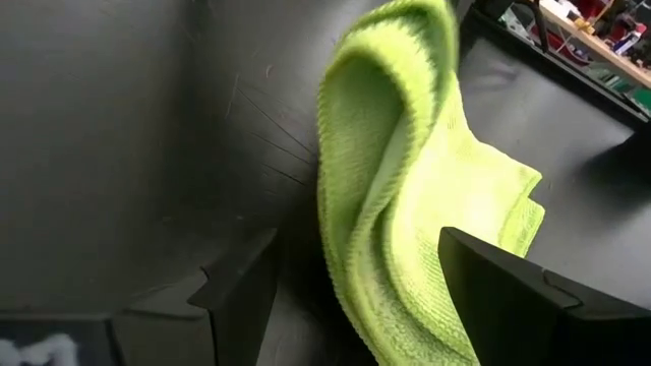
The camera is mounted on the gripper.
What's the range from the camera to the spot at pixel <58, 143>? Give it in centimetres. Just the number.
10.0
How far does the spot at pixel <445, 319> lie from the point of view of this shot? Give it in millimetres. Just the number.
112
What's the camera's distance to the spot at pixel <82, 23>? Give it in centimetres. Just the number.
13.1
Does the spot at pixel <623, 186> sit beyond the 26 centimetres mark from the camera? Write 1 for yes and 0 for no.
1
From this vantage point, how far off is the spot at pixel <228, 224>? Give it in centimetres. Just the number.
11.2
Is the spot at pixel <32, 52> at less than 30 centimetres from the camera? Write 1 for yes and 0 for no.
1
